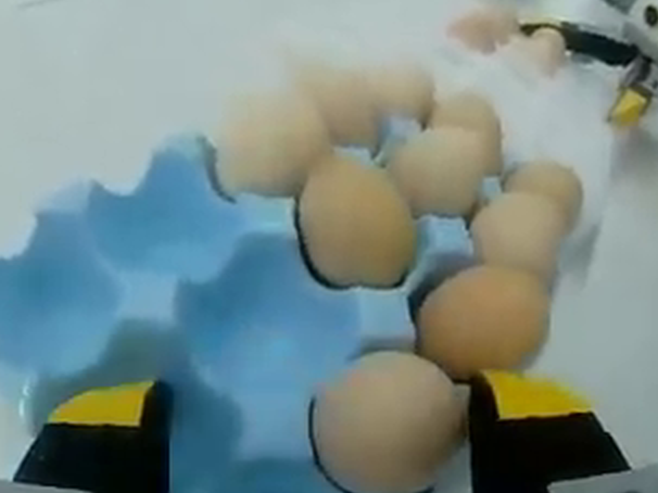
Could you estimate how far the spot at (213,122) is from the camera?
~23.2 cm.
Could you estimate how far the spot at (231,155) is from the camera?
~16.3 cm.
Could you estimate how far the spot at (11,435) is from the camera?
~11.2 cm.
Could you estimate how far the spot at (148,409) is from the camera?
~9.4 cm.
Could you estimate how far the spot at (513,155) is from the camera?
~24.3 cm.
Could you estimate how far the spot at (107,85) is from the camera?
~22.5 cm.
